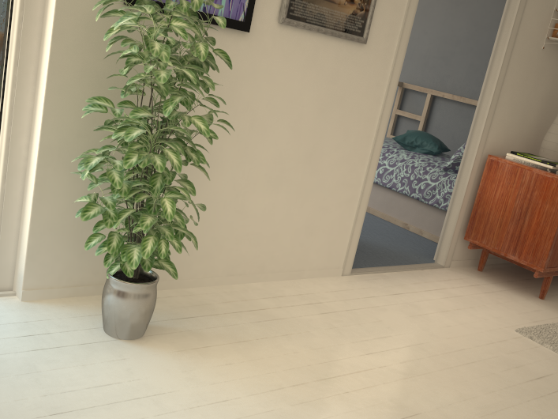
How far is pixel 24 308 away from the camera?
2527mm

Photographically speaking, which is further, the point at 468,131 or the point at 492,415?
the point at 468,131

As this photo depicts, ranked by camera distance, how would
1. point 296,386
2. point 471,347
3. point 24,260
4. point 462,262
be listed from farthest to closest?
1. point 462,262
2. point 471,347
3. point 24,260
4. point 296,386

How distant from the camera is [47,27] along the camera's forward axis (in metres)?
2.39

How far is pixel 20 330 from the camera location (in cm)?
236

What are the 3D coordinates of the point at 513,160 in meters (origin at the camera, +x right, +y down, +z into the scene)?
(1.35, -0.28, 4.02)

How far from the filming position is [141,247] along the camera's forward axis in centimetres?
222

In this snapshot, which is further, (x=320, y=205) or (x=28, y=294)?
(x=320, y=205)

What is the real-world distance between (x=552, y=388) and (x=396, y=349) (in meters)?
0.65

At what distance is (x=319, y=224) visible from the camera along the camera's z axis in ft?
11.3

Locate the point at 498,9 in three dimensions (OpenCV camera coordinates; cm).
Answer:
(172, -157, 553)

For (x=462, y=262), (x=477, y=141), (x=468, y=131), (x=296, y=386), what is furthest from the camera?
(x=468, y=131)

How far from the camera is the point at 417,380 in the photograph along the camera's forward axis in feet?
8.58

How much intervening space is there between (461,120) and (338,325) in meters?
3.29

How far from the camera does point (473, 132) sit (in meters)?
4.11

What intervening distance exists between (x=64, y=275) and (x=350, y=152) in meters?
1.49

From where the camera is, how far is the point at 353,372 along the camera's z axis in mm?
2567

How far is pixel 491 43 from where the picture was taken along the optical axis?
558 centimetres

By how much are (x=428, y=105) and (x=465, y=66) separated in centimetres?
43

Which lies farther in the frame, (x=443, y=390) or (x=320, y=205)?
(x=320, y=205)

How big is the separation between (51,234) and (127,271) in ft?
1.34

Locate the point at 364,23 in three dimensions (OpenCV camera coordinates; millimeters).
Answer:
(387, -841, 3205)
